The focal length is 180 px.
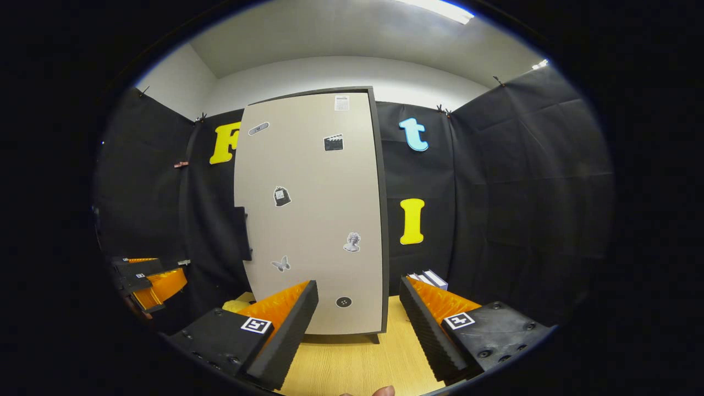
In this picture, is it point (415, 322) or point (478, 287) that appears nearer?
point (415, 322)

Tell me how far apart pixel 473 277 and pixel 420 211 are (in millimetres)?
667

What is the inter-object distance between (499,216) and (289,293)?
43.01 inches

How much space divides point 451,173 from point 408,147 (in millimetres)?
402

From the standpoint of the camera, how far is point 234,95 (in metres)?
0.827

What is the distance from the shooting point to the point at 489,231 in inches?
32.28

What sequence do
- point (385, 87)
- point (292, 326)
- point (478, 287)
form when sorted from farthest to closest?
point (385, 87) → point (478, 287) → point (292, 326)

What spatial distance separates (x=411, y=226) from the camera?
46.04 inches

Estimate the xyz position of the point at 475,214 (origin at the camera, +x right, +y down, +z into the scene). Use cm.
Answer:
(79.6, 8.8, 94.8)

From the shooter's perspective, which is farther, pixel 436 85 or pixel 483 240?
pixel 436 85

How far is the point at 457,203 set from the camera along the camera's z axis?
1.133 metres

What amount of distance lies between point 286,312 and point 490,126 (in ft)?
4.114

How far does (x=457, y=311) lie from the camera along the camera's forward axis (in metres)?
0.072

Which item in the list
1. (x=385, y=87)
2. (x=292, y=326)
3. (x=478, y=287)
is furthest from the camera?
(x=385, y=87)

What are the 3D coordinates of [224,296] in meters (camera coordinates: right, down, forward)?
(-0.855, 0.705, 0.765)

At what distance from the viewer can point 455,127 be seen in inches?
43.26

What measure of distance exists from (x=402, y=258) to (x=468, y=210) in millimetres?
602

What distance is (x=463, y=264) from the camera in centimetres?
98.9

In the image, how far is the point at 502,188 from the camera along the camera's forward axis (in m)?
0.725

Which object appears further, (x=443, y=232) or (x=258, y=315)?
(x=443, y=232)

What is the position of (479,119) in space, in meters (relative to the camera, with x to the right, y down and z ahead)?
(0.837, -0.624, 0.815)

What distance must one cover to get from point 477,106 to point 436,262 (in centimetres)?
133.3

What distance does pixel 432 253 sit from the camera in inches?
46.63
